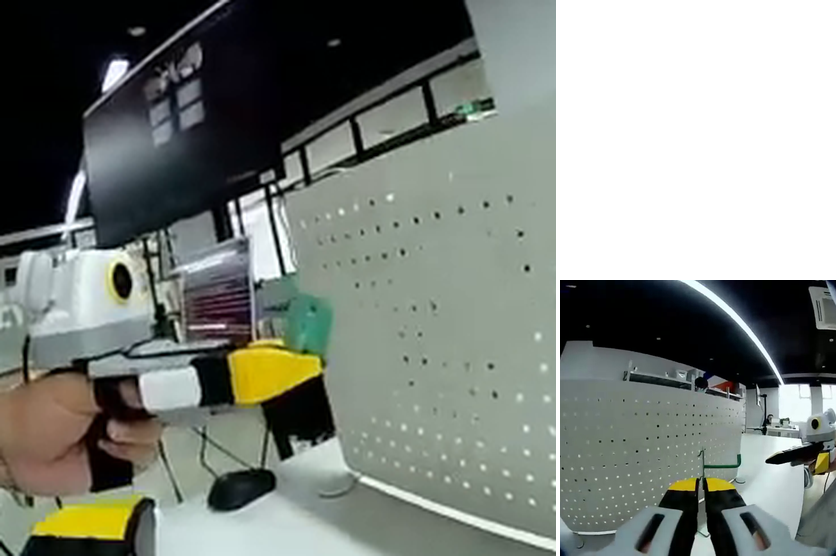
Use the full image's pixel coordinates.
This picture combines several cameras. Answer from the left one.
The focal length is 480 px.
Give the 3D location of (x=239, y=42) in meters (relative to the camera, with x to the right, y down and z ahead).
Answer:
(-0.078, -0.385, 0.725)

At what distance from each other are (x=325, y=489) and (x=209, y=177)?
1.738ft

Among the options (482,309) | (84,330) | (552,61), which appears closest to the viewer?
(84,330)

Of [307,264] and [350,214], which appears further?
[307,264]

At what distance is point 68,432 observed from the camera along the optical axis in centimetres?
25.6

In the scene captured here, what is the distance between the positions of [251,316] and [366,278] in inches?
16.48

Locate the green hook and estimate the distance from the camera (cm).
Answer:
(307, 323), 25.5 cm

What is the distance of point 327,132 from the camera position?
183.61 inches

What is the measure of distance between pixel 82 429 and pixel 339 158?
15.558ft

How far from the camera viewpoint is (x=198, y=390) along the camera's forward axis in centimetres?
24.9

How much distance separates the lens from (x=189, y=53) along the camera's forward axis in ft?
2.65

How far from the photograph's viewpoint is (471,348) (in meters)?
0.37

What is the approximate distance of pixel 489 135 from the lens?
316 millimetres

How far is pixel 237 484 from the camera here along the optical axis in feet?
2.01

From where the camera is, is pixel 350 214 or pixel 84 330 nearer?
pixel 84 330

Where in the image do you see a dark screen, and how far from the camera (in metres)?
(168, 114), 0.866 metres

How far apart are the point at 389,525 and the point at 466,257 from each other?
303 mm

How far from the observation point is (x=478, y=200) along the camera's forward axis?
1.110 ft

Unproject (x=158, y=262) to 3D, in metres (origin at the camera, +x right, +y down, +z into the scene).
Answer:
(-1.178, -0.152, 4.582)
